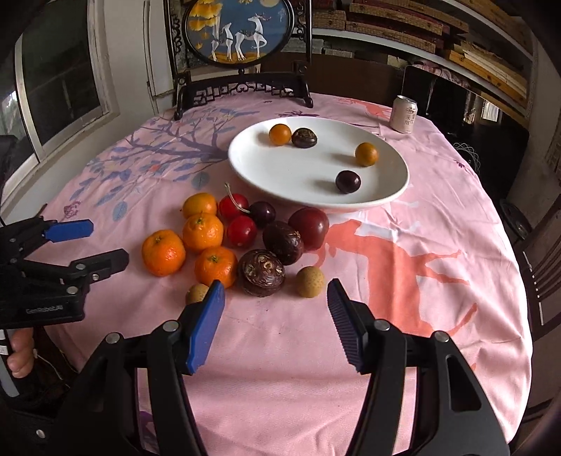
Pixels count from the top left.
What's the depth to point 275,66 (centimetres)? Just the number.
105.1
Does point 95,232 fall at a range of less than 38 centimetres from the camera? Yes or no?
Yes
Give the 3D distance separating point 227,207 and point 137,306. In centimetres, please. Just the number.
13.6
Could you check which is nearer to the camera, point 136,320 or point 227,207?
point 136,320
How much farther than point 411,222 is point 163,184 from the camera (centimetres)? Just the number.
5.5
